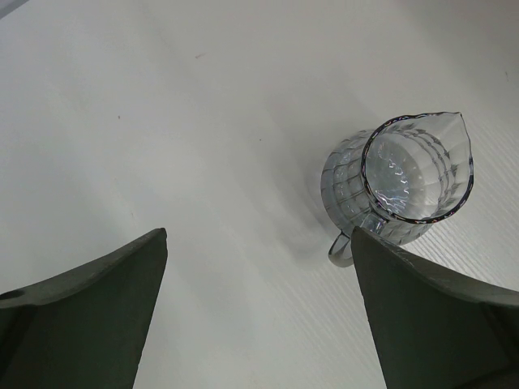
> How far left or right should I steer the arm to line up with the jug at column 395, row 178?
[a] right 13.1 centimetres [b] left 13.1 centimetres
[a] right 13.1 centimetres
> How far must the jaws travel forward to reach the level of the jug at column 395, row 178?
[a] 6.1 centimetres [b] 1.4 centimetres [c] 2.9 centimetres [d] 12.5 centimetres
[d] 12.5 centimetres
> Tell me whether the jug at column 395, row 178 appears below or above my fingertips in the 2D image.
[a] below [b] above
[b] above
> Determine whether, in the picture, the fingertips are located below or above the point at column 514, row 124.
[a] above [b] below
[b] below
